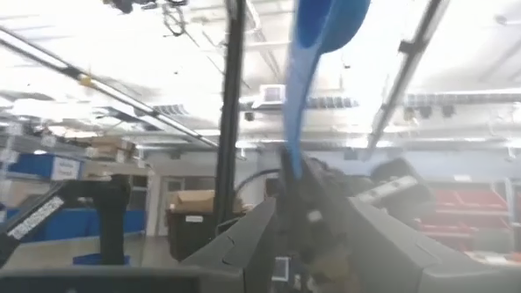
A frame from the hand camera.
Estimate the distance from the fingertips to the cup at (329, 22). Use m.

0.079 m

